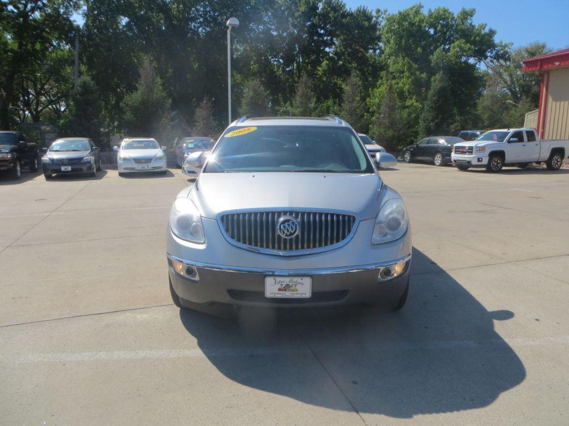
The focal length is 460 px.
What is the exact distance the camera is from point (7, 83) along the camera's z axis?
3244 cm

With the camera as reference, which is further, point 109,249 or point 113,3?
point 113,3

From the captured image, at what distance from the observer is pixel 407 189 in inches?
521

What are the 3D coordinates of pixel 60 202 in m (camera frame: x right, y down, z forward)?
(-5.51, -0.27, 11.20)

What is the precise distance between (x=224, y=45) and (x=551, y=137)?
24.6 meters

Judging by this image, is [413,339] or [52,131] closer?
[413,339]

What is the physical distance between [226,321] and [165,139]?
1019 inches

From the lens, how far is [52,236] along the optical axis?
24.4ft

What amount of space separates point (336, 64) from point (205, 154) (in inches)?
1563

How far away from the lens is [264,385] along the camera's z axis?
308cm

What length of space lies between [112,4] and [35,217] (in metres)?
30.1

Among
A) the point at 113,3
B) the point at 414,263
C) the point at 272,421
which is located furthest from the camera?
the point at 113,3

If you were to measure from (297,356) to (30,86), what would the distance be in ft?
157

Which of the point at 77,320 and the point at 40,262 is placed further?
the point at 40,262

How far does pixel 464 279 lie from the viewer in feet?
17.1

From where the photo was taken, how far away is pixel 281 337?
3783 mm

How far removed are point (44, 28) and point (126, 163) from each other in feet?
68.9

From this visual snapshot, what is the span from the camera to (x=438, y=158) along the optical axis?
2319 centimetres

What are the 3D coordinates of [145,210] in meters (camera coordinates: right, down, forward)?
(-3.02, -0.06, 9.90)

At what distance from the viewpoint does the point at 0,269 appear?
557 cm

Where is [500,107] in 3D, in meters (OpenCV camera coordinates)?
(24.64, -12.08, 52.16)

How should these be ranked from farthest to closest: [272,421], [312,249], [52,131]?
[52,131] > [312,249] > [272,421]

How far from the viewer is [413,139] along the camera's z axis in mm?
34031
